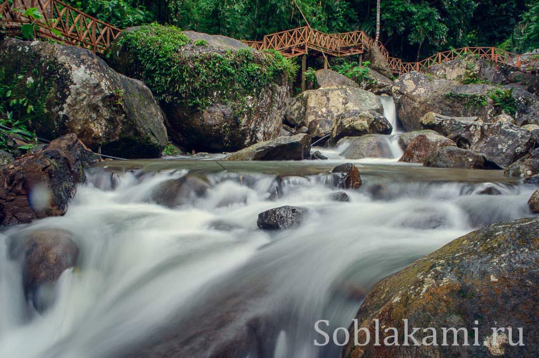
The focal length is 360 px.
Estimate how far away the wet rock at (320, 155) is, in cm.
868.8
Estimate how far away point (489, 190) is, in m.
4.555
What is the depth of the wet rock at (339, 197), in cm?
465.2
